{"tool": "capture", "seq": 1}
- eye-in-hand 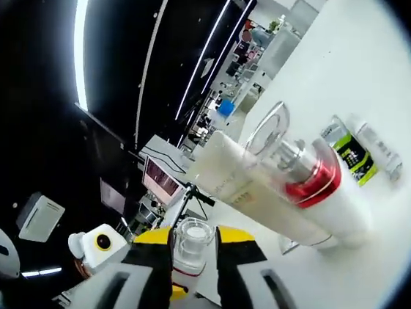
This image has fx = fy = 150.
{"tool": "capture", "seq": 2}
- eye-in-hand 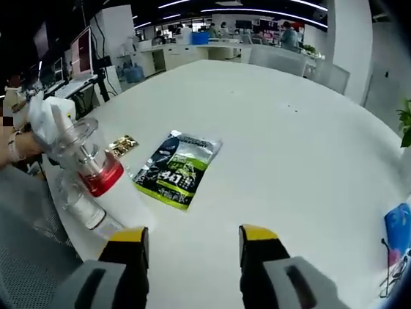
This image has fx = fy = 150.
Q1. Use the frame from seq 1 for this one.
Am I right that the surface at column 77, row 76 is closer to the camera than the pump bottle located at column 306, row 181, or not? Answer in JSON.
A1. {"result": false}

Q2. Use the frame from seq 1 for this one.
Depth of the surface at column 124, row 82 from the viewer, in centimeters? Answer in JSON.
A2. {"result_cm": 246.1}

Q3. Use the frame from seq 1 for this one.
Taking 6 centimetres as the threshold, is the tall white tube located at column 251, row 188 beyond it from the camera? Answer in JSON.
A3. {"result": true}

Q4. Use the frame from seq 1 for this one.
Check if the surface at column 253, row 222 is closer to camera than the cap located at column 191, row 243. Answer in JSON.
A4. {"result": false}

